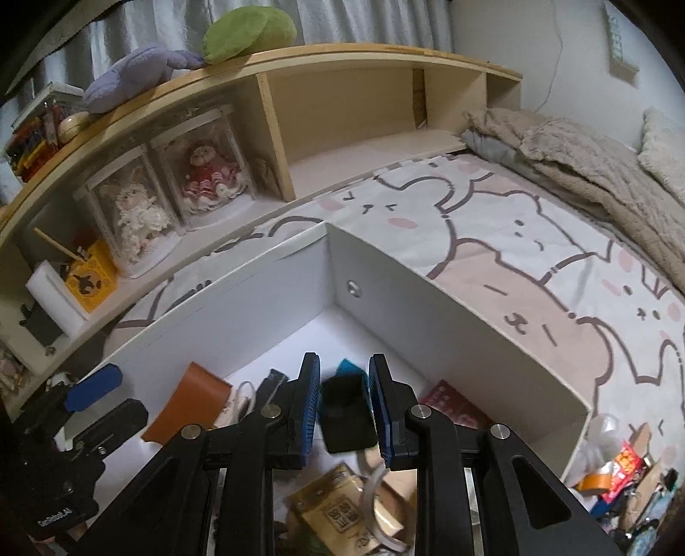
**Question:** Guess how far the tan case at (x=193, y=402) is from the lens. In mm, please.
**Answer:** That's 193 mm.

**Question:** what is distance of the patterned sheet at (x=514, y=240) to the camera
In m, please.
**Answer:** I'd estimate 0.382 m.

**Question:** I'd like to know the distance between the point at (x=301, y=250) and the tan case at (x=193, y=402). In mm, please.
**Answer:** Somewhere around 170 mm.

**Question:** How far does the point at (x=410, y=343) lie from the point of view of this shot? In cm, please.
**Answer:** It's 23.4 cm away.

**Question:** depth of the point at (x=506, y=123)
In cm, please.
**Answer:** Maybe 53.0 cm.

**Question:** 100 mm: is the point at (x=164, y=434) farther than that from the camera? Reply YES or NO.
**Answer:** YES.

